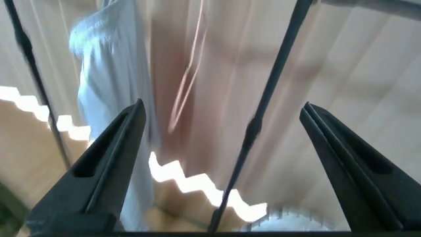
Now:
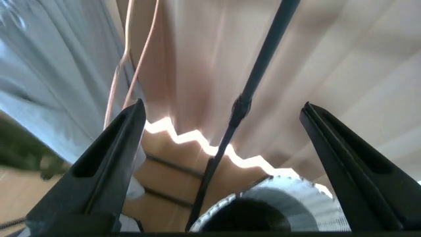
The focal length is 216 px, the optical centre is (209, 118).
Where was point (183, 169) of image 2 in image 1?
[187, 220]
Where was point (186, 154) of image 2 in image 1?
[192, 205]
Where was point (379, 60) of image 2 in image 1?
[359, 105]
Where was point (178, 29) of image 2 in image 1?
[198, 80]
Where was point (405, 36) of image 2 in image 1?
[374, 85]
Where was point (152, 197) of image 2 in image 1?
out of view
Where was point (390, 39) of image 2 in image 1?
[363, 87]
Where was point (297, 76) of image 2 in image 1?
[295, 120]
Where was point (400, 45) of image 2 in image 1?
[372, 92]
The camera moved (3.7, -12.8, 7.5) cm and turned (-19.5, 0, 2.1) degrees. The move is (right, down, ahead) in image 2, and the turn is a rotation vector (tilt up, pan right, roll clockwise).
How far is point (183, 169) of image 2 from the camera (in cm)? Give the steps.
Match in image 1: (187, 220)
Lens distortion: small
Corrected for the turn = (187, 220) rotated by (19.5, 0, -2.1) degrees = (191, 141)
Disparity in y = 141 - 169 = -28 px
Pixels from centre = 141 - 118 = 23 px
Depth = (focal length · move down - pixels from centre · move ahead) / disparity = (216 · (-12.8) - 23 · 7.5) / (-28) = (-2764.8 - 172.5) / (-28) = -2937.3 / (-28) = 104.9 cm
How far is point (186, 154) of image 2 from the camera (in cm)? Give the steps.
Match in image 1: (192, 205)
Lens distortion: small
Corrected for the turn = (192, 205) rotated by (19.5, 0, -2.1) degrees = (195, 128)
Disparity in y = 128 - 154 = -26 px
Pixels from centre = 128 - 118 = 10 px
Depth = (focal length · move down - pixels from centre · move ahead) / disparity = (216 · (-12.8) - 10 · 7.5) / (-26) = (-2764.8 - 75) / (-26) = -2839.8 / (-26) = 109.2 cm
